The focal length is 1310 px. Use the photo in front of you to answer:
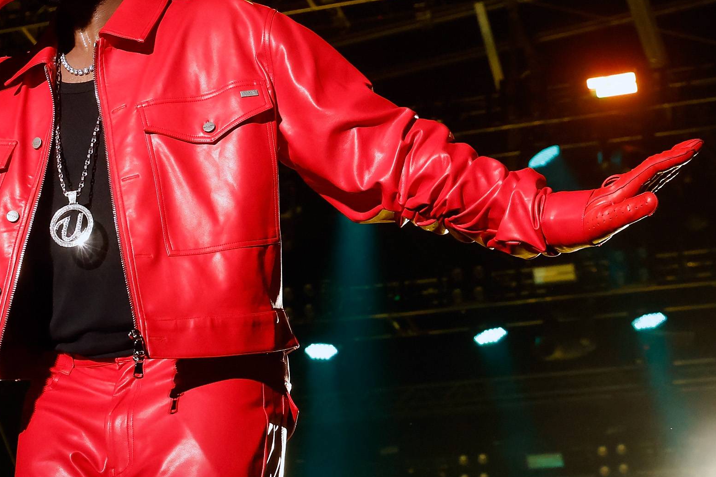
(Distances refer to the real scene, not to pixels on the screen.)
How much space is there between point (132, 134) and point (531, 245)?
64 centimetres

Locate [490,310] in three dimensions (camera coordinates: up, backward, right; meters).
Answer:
(-0.65, -11.89, 1.20)

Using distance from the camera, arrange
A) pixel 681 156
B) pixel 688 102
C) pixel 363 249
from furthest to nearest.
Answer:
1. pixel 363 249
2. pixel 688 102
3. pixel 681 156

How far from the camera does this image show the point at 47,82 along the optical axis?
85.4 inches

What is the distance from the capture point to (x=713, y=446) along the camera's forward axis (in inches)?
460

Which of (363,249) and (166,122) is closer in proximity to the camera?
(166,122)

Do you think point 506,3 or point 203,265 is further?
point 506,3

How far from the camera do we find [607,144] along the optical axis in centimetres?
1011

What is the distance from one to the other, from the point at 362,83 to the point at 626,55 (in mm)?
9465

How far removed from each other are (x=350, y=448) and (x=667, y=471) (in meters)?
2.89

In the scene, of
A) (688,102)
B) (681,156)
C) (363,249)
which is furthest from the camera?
(363,249)

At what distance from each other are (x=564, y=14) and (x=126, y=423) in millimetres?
9818

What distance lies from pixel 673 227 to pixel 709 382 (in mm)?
1476

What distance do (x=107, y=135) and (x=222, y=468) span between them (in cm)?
57

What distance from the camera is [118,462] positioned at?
1882mm

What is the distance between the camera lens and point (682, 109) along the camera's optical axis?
33.4 feet

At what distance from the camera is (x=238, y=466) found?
1859 millimetres

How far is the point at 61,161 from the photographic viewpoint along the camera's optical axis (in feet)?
6.86

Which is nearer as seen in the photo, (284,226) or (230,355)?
(230,355)

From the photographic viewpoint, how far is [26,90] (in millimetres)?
2161

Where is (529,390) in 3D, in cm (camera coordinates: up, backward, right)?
(-142, -1225, 160)

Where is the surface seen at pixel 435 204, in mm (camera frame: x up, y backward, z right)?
(52, -1991, 118)

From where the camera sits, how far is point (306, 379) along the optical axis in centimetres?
1260
